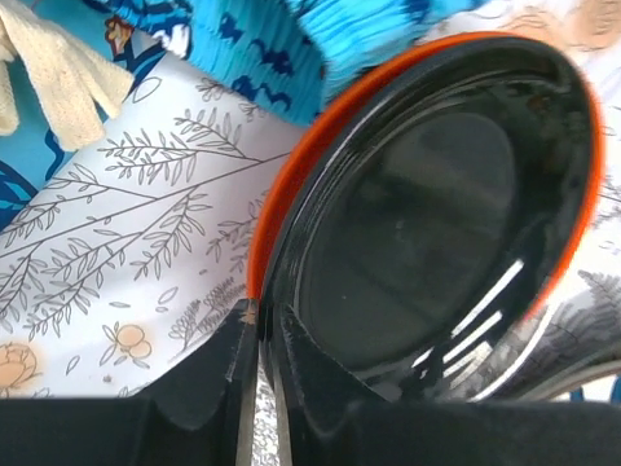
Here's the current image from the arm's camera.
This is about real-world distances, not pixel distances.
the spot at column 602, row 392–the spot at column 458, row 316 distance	105 mm
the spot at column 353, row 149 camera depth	144 mm
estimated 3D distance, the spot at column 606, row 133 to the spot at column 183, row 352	212 mm
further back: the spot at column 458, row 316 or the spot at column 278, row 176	The spot at column 458, row 316
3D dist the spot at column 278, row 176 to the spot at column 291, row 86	42 mm
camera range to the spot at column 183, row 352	201 mm
